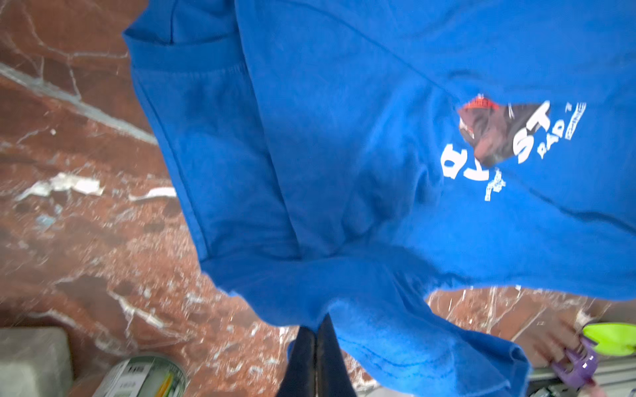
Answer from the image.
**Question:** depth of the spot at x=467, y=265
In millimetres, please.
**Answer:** About 270 mm.

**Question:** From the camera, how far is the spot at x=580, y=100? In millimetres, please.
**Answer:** About 240 mm.

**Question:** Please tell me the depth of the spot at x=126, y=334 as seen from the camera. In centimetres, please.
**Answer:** About 20.9 cm.

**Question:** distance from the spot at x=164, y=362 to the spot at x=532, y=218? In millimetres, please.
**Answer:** About 438 mm.

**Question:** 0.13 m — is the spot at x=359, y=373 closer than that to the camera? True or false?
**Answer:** False.

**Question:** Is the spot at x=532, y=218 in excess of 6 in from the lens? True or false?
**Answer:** True.

